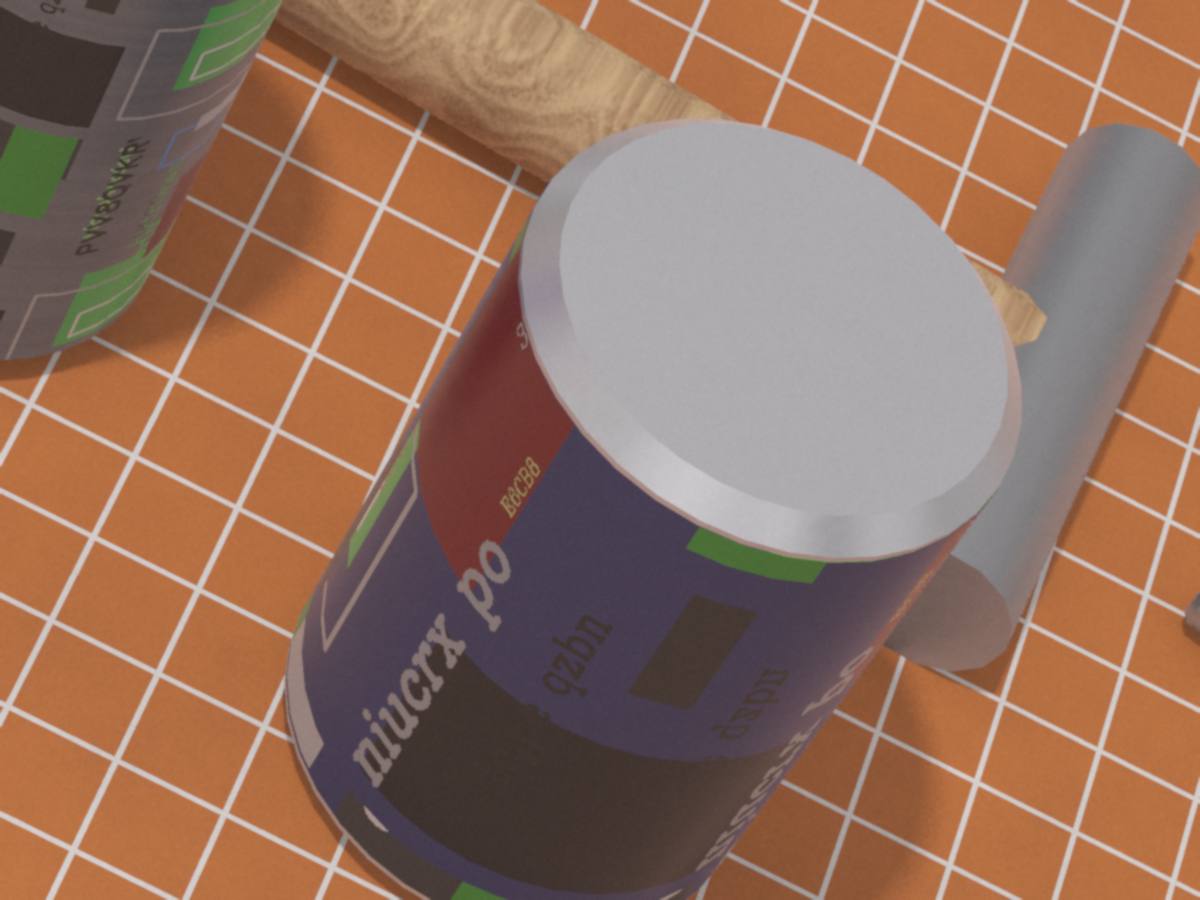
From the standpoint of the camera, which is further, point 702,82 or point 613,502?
point 702,82

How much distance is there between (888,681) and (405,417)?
8.8 cm

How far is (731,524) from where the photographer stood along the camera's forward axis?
65.1 cm

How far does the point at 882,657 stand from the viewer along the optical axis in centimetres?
79.1

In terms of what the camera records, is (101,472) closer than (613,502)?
No

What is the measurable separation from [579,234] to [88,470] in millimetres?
120

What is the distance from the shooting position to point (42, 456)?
753 millimetres

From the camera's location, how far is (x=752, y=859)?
758 millimetres

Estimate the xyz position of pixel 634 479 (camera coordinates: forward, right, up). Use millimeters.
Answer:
(651, 5, -4)

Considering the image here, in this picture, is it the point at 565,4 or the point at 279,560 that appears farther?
the point at 565,4

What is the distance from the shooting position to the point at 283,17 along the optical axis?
0.812 metres

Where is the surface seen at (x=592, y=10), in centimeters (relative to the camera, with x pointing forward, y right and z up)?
(85.2, -0.1, 7.6)

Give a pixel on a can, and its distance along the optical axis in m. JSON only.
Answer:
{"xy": [650, 519], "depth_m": 0.654}

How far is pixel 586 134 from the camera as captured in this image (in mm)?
806

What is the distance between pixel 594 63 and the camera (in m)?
0.808

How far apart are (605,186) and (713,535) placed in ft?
0.177

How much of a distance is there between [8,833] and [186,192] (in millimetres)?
103

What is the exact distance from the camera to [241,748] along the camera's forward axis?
2.411ft
